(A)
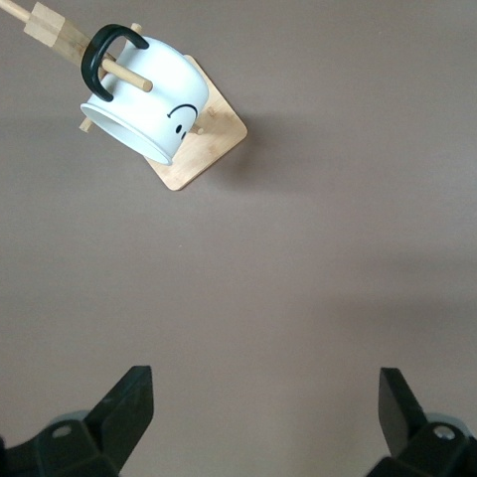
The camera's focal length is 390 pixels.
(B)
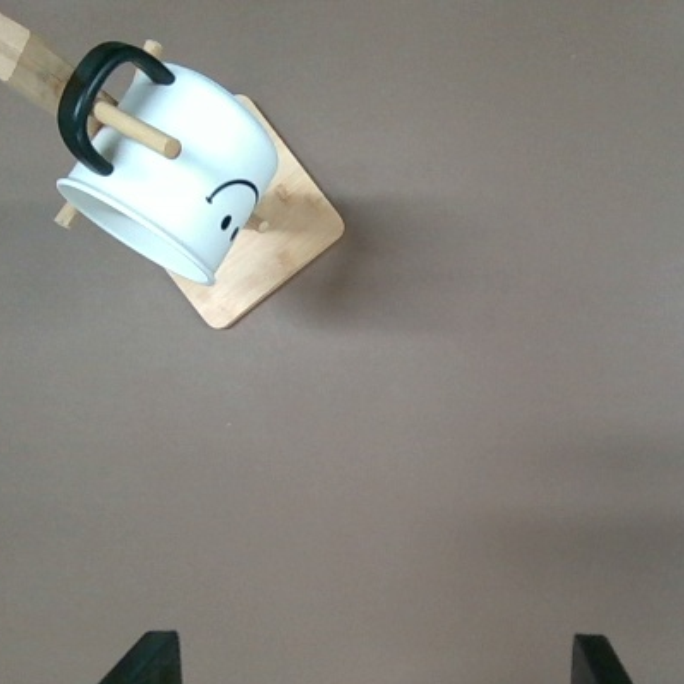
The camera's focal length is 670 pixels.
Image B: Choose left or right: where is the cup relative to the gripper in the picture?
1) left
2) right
1
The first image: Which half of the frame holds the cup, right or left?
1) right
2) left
2
